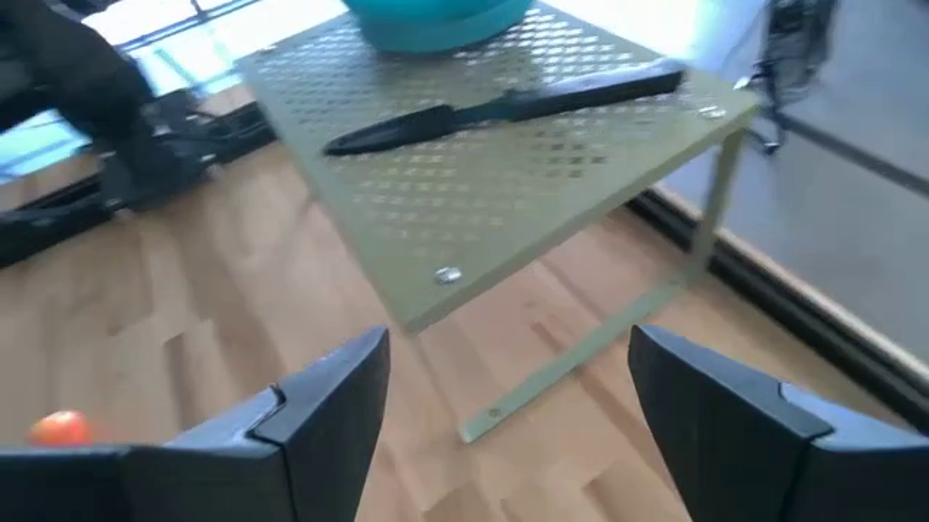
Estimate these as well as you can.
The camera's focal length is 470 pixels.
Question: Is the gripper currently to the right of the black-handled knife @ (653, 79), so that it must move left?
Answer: no

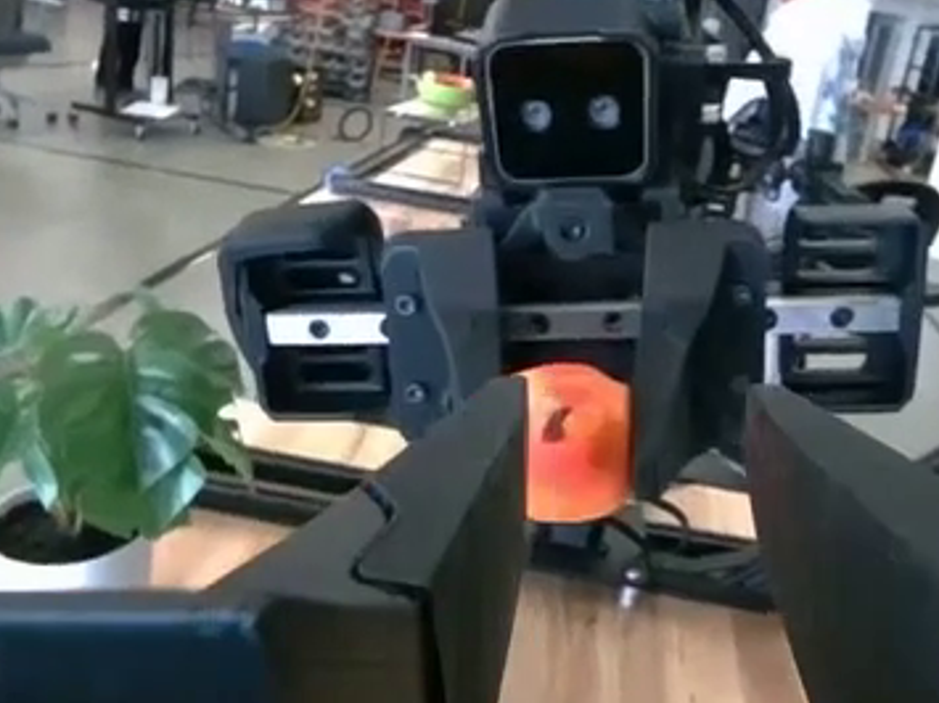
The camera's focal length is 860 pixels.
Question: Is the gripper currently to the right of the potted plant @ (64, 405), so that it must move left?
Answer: yes

